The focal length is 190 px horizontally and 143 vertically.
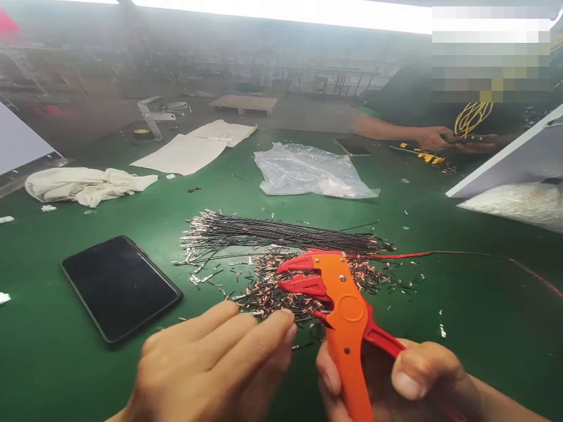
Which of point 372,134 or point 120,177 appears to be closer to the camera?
point 120,177

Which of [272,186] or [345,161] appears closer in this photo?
[272,186]

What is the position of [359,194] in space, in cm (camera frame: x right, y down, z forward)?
(16.6, -4.6, 39.0)

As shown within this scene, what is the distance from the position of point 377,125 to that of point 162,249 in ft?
2.672

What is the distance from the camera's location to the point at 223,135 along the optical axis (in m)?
0.638

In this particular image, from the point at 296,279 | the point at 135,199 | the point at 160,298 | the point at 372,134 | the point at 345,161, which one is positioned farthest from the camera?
the point at 372,134

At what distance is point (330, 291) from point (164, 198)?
0.383 m

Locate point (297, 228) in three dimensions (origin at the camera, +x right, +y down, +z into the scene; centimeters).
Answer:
(2.8, 4.1, 32.6)

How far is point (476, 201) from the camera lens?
403 mm

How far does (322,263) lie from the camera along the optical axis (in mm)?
170

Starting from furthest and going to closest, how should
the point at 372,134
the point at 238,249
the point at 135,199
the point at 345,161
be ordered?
the point at 372,134
the point at 345,161
the point at 135,199
the point at 238,249

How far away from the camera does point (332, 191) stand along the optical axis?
39.6cm

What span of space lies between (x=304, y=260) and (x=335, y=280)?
0.110 ft

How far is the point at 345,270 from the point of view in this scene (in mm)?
171

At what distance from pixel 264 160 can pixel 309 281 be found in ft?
1.209

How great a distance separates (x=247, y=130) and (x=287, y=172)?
16.22 inches

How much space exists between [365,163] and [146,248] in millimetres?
599

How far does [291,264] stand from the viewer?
163mm

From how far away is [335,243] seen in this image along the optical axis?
0.304 metres

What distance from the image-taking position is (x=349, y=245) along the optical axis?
30.4 centimetres

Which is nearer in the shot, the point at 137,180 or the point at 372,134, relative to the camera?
the point at 137,180

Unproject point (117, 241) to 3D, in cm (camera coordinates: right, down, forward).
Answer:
(-24.5, 6.0, 28.2)

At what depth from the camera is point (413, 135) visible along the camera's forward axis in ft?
1.999
